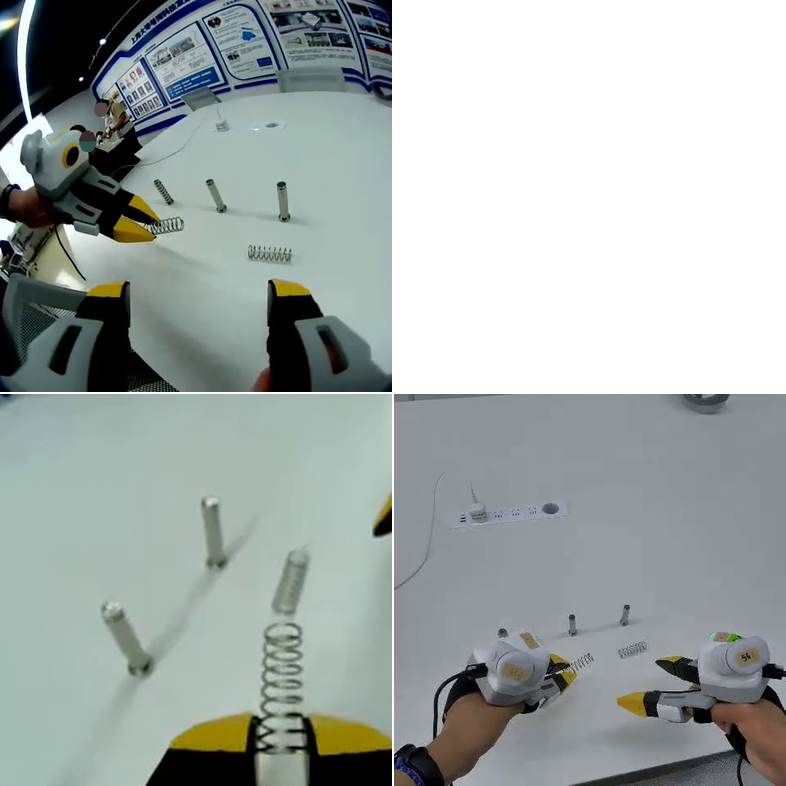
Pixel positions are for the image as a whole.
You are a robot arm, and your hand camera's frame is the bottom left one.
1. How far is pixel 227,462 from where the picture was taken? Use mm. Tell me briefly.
Seen from the camera, pixel 227,462 lies at a depth of 378 millimeters.
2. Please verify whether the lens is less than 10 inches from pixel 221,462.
no
